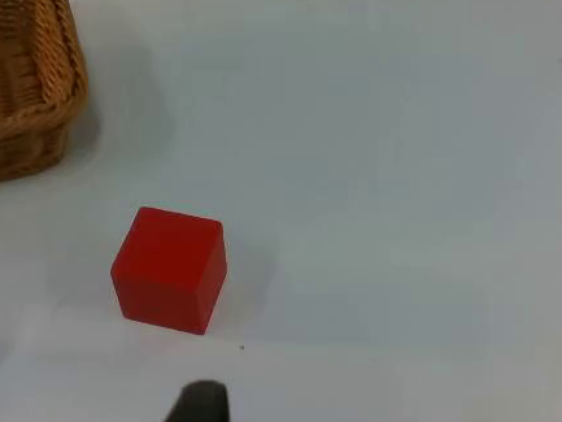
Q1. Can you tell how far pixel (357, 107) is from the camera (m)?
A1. approximately 0.575 m

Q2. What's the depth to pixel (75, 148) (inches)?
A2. approximately 21.5 in

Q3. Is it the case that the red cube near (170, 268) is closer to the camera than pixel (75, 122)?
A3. yes

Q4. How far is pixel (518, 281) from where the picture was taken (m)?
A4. approximately 0.476 m

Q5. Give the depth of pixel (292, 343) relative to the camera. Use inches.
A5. approximately 17.6 in

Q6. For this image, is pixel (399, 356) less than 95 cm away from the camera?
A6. yes

